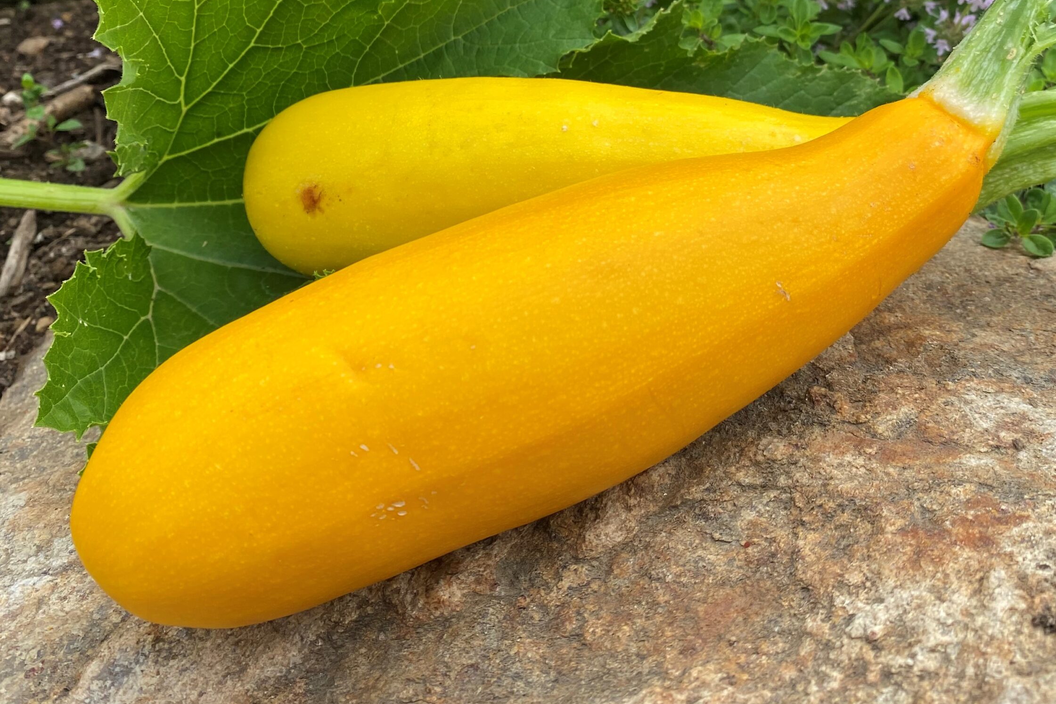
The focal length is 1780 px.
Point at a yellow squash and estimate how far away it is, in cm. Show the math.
Position in the image: (520, 354)
Edge pixels: (86, 564), (1048, 36)
Apparent size = sqrt((1048 - 86)^2 + (564 - 36)^2) = 1097 px
True size ≈ 21.0 cm
Depth = focal length * true size / apparent size = 1780 * 21.0 / 1097 = 34.1 cm
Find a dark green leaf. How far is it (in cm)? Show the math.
Position in the image: (723, 70)
Edge pixels: (576, 54), (894, 97)
Apparent size = sqrt((894 - 576)^2 + (97 - 54)^2) = 321 px
True size ≈ 7.8 cm
Depth = focal length * true size / apparent size = 1780 * 7.8 / 321 = 43.3 cm
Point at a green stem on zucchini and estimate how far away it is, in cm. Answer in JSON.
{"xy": [996, 62], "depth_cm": 36.9}
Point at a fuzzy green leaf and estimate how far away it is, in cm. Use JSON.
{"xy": [281, 45], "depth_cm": 41.0}
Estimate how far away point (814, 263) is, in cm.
34.9
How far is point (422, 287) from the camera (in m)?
0.344
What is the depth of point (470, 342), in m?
0.336
